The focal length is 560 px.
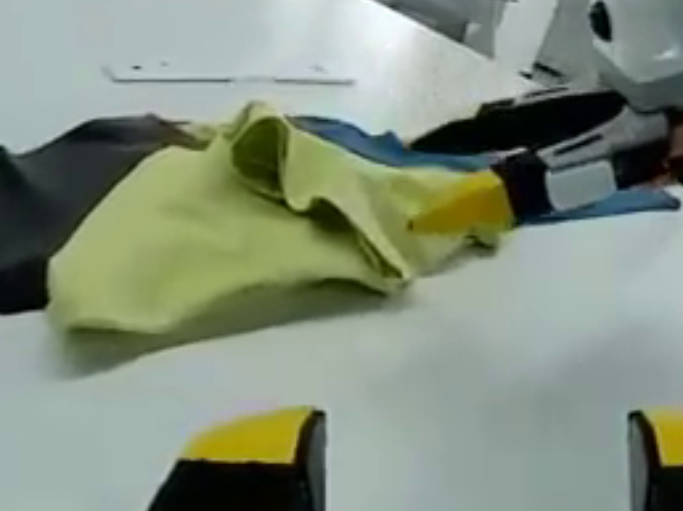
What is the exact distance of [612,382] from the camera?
292 mm

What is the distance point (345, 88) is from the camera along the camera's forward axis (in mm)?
608

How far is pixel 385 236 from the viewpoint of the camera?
1.102ft

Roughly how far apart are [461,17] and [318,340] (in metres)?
2.898

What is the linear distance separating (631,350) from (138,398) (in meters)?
0.288

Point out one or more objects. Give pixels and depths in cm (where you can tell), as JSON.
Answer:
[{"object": "crumpled yellow garment", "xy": [221, 234], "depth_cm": 32.1}, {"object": "white power strip", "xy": [221, 75], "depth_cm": 55.2}, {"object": "blue template sheet", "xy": [639, 199]}]

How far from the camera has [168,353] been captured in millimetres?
242

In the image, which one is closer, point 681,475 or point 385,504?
point 681,475

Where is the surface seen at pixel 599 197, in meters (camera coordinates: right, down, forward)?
(0.133, -0.029, 0.266)

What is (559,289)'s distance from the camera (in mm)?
365

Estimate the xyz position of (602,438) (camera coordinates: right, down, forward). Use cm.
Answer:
(12.7, 9.8, 25.4)

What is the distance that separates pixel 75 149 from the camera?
13.90 inches

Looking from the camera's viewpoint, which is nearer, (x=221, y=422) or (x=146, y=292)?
(x=221, y=422)

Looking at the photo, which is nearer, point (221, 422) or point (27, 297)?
point (221, 422)

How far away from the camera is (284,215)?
13.61 inches

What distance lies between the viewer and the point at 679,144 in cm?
24.3

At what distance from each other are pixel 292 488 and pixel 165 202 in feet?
0.894

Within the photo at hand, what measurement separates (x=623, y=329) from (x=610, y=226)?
0.550 ft
